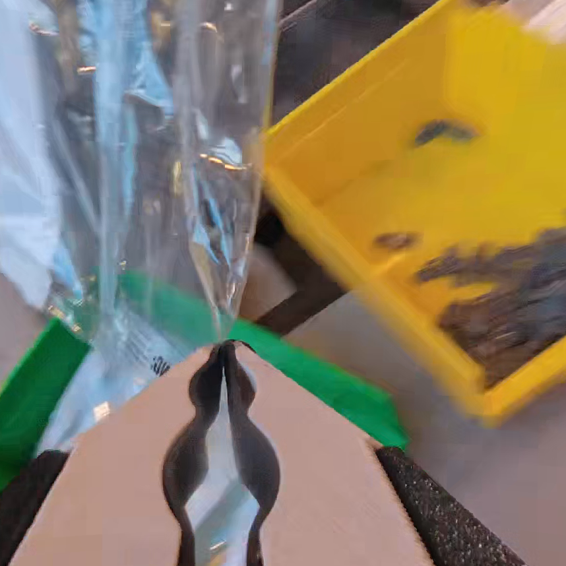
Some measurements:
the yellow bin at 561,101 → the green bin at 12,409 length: 50 cm
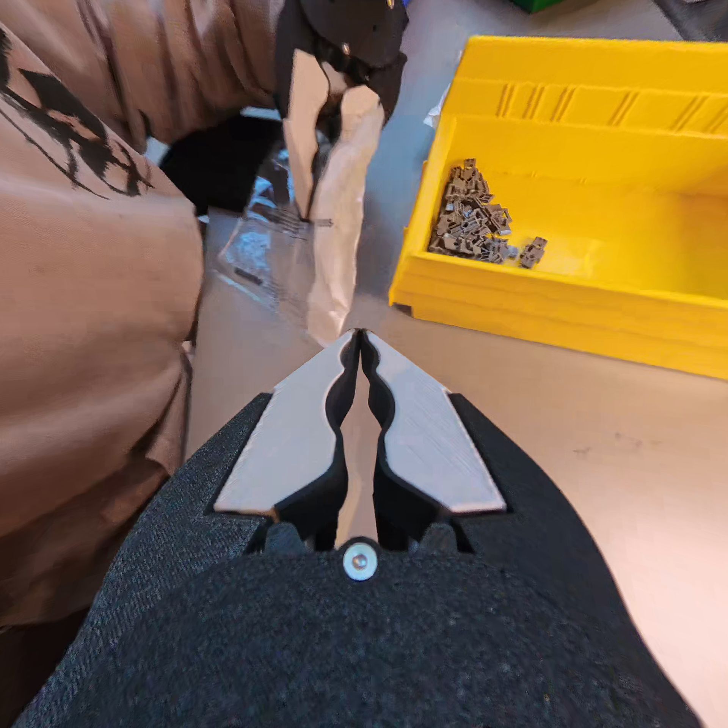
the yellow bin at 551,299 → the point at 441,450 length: 16 cm
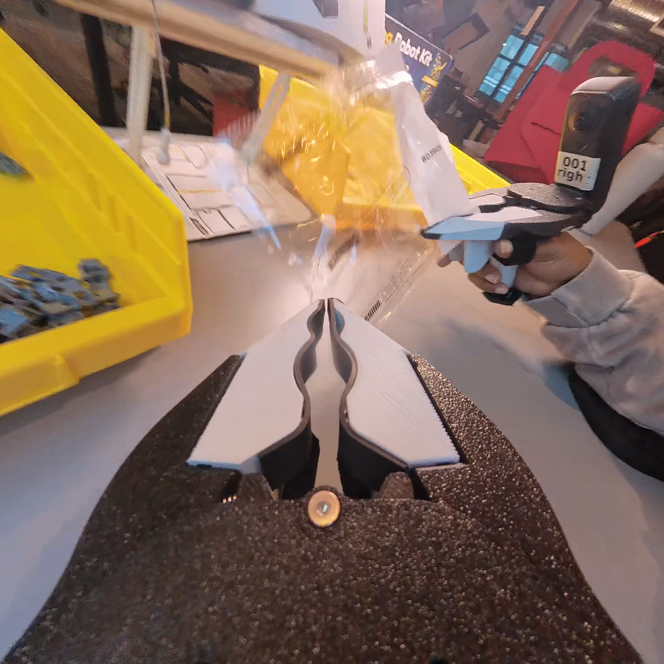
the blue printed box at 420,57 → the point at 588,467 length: 72 cm
